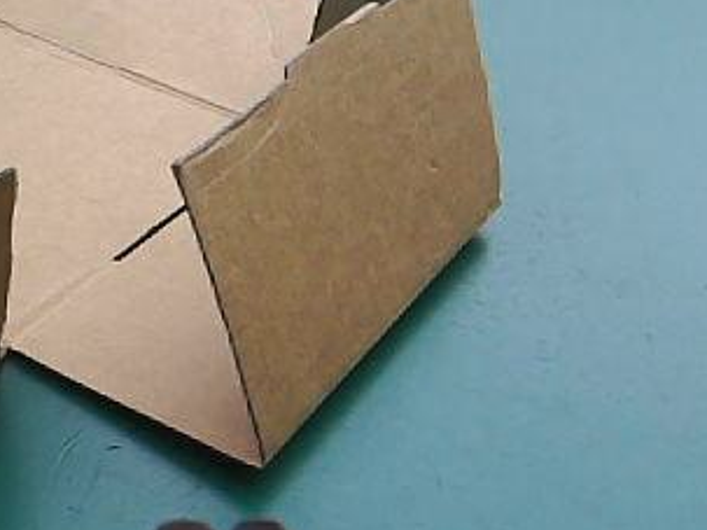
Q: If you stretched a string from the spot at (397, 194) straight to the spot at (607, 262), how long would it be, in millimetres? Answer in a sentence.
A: A string stretched from the spot at (397, 194) to the spot at (607, 262) would measure 111 mm.
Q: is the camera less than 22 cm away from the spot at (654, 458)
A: no
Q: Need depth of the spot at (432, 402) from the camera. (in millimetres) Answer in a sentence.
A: The camera is separated from the spot at (432, 402) by 388 mm.
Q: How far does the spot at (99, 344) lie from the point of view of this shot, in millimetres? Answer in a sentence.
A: The camera is separated from the spot at (99, 344) by 385 mm.
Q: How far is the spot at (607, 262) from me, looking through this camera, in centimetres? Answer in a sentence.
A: From the viewpoint of this photo, the spot at (607, 262) is 46.7 cm away.
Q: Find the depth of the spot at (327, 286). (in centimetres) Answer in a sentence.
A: The z-distance from the camera to the spot at (327, 286) is 36.5 cm.
